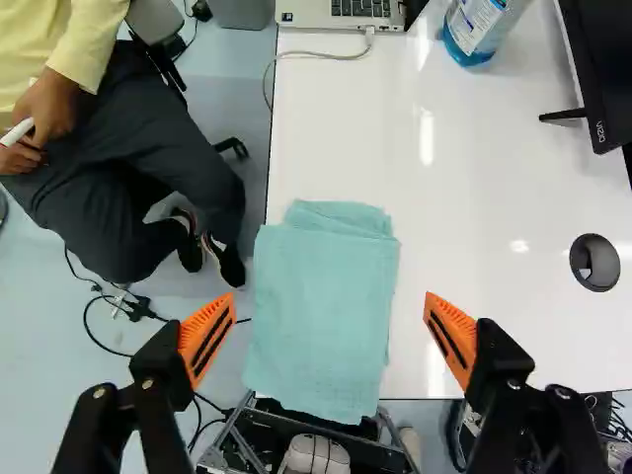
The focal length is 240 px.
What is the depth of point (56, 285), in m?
1.062
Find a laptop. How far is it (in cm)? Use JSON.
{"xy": [335, 13], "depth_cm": 39.5}
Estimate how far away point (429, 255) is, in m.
0.344
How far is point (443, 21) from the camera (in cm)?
41.6
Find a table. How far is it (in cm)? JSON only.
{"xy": [474, 207], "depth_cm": 35.9}
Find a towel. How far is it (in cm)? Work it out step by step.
Location: (321, 306)
Edge pixels: (308, 413), (332, 201)
Size in pixels = sqrt((332 - 308)^2 + (413 - 201)^2) = 213 px
Actual size: about 28.1 cm
Depth = focal length * actual size / size in pixels = 240 * 28.1 / 213 = 31.7 cm
